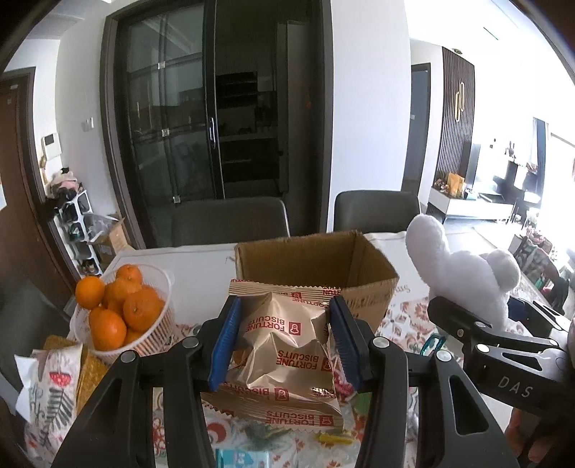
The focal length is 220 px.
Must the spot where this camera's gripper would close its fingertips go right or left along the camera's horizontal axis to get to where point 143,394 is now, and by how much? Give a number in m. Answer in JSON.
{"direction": "left", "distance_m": 0.049}

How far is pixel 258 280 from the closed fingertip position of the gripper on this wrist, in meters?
0.300

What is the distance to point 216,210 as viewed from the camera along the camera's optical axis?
2.104 feet

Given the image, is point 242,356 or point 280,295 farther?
point 280,295

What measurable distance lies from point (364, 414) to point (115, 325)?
0.421 metres

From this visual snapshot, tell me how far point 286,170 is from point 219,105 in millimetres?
718

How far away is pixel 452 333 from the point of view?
0.319 feet

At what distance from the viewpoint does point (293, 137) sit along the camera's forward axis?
1.470m

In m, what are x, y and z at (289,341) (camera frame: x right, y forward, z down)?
(0.002, 0.093, 0.044)

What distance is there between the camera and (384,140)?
51.32 inches

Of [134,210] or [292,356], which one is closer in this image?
[292,356]

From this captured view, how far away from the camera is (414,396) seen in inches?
9.85

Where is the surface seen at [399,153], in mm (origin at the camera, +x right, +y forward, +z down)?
(836, 1357, -667)

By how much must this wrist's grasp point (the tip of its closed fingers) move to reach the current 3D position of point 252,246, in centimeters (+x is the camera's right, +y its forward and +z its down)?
(-5.6, 25.0, -3.3)

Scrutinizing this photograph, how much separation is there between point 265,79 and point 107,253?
5.733 ft

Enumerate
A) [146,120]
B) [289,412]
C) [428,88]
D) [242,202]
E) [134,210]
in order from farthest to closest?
[428,88], [134,210], [146,120], [242,202], [289,412]

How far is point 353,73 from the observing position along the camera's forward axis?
3.392ft

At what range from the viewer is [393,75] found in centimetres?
103.2

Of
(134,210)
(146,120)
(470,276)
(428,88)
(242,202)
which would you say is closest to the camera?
(470,276)

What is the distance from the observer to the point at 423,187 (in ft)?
8.375

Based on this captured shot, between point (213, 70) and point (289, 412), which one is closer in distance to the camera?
point (289, 412)

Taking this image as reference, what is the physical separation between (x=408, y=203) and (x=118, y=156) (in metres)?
1.794

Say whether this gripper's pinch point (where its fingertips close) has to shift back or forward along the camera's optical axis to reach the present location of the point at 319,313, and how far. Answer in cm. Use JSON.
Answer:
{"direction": "back", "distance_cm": 2.1}

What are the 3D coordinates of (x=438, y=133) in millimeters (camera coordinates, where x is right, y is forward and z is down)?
(1914, 2007, -1395)

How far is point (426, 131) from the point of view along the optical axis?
223.3 cm

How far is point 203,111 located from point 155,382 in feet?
4.980

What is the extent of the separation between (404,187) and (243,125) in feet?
9.164
